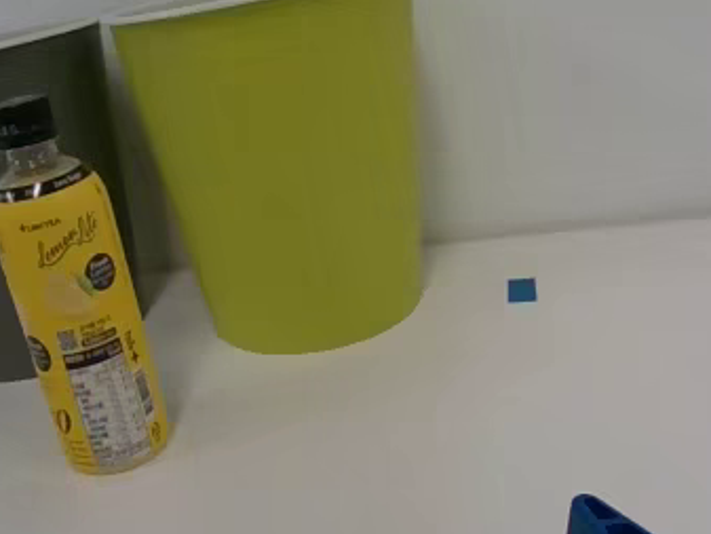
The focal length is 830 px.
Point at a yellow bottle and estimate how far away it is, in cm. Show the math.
Pixel: (58, 241)
Endpoints: (14, 100), (128, 467)
Span in the image = sqrt((128 - 14)**2 + (467 - 100)**2) = 384 px
True span ~ 20.7 cm
Depth = focal length * true span / span in the image = 830 * 20.7 / 384 = 44.7 cm
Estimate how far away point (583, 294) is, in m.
0.559
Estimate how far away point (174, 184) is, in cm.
53.9
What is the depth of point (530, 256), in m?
0.634
